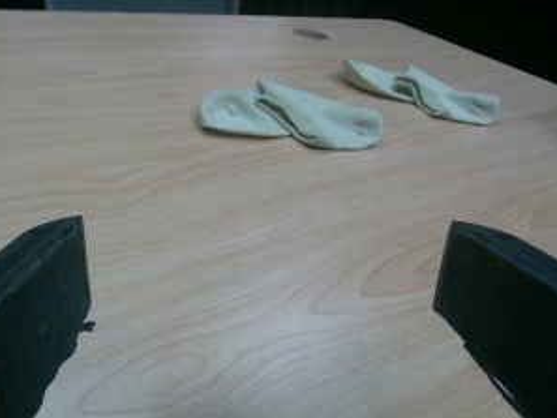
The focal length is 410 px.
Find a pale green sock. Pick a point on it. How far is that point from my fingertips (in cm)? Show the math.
Where the fingertips would meet: at (259, 252), depth ≈ 11.4 cm
Pale green sock: at (334, 126), depth ≈ 31.1 cm
Forward = object depth - fingertip depth = 31.1 - 11.4 = 19.7 cm
Right of the fingertips ≈ 7.4 cm
Down from the fingertips ≈ -8.3 cm
Distance = sqrt(forward^2 + right^2 + down^2) = sqrt(19.7^2 + 7.4^2 + (-8.3)^2) = 22.6 cm
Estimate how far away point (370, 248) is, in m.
0.213
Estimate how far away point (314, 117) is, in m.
0.312
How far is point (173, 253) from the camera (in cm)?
19.0
